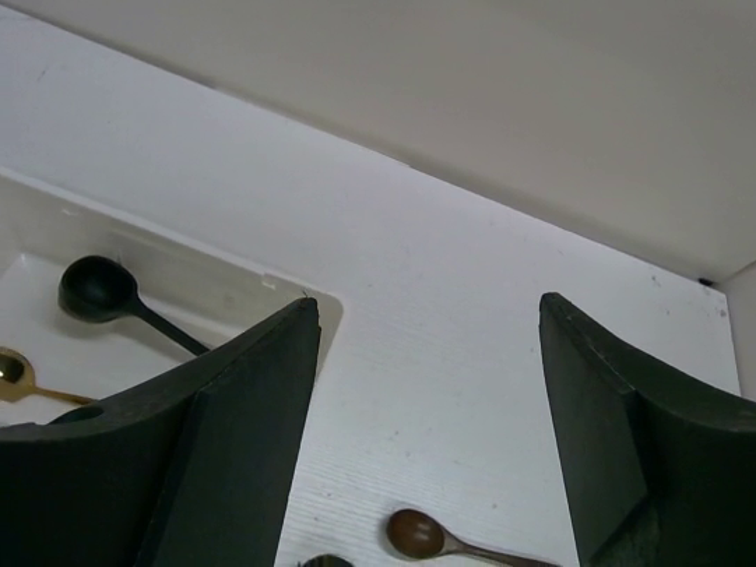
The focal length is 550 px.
Operator: If the brown spoon at [415, 535] is dragged toward the gold spoon at [16, 370], which side of the brown spoon at [415, 535] leads, right or left?
Robot: left
Operator: To approach the black spoon at [97, 291] from the side facing the brown spoon at [415, 535], do I come in from the right or left, in the camera view?
Robot: right
Operator: One statement says the gold spoon at [16, 370] is right of the image centre; another says it is left. Which should be accepted, the second or the first?
Robot: the second
